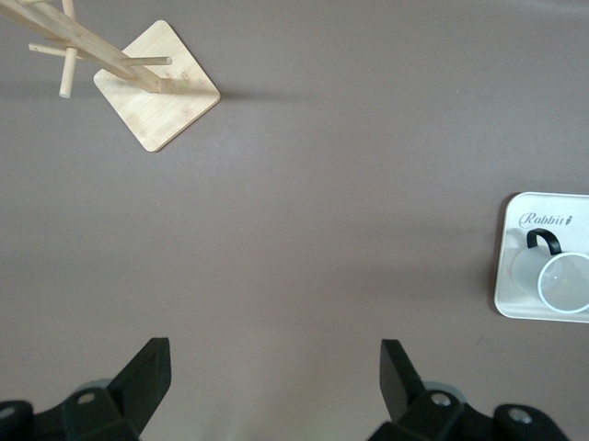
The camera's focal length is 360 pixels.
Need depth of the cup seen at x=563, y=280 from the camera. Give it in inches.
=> 22.4in
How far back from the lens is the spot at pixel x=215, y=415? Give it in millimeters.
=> 681mm
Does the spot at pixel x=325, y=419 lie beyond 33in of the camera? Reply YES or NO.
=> NO
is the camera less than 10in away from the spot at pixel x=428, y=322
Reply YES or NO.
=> NO
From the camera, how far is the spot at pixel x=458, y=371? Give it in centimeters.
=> 64.8cm
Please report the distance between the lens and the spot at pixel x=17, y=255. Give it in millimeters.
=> 656mm
